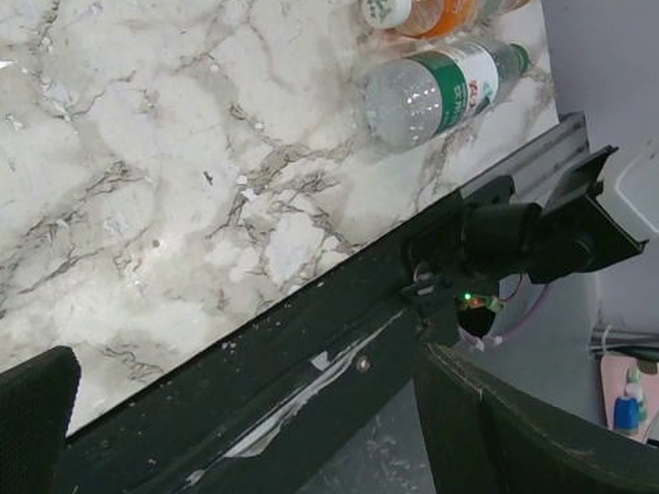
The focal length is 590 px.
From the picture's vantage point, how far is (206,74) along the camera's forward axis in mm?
348

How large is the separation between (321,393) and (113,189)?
0.20 metres

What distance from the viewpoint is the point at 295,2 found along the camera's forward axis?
40.4 cm

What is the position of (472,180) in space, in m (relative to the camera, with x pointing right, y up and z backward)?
(0.135, 0.062, -0.585)

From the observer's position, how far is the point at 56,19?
28.0 cm

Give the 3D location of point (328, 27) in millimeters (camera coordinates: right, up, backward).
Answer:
(-2, 154, -429)

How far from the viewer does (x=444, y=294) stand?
1.705 ft

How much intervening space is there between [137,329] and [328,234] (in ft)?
0.54

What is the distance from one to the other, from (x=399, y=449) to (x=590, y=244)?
0.715ft

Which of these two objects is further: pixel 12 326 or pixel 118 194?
pixel 118 194

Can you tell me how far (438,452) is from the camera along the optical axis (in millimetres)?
132

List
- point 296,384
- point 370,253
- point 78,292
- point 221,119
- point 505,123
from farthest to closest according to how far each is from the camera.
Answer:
point 505,123 > point 370,253 > point 296,384 > point 221,119 > point 78,292

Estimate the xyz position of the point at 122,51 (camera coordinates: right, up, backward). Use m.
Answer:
(-0.109, 0.103, -0.307)

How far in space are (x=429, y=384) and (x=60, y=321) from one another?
209mm

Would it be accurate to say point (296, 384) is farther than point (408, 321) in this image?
No

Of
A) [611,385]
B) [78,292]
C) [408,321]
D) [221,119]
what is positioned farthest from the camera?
[611,385]

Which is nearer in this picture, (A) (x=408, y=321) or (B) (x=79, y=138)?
(B) (x=79, y=138)

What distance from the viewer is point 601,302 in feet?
2.73

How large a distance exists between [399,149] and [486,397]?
1.108ft

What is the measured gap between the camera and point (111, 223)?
0.30 meters

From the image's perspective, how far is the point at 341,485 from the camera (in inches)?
17.00

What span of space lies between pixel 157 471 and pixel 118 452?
30mm

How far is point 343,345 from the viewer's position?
436mm
